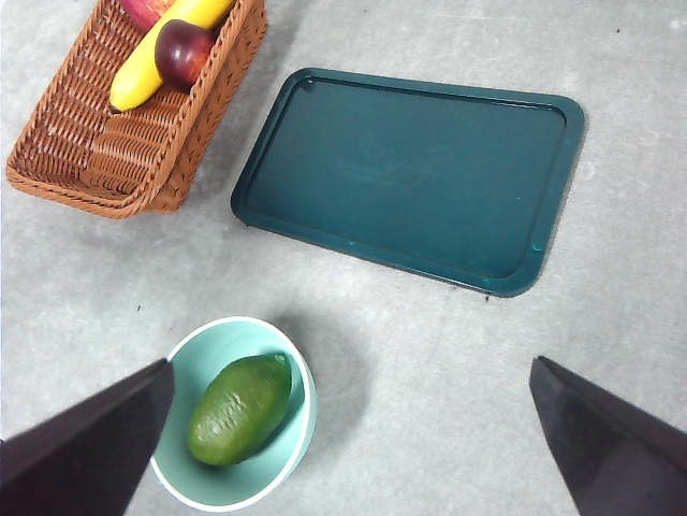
(1) Is distance camera to the bowl near x=192, y=356 smaller than 600 mm? Return a boolean.
Solution: true
(2) If you measured from the camera, how much farther would the flat dark-green tray near x=413, y=171 be than the point at x=622, y=354, in mm? Leave out the unit.
Solution: 89
(3) which is nearer, the point at x=144, y=202 or the point at x=617, y=198
Solution: point at x=617, y=198
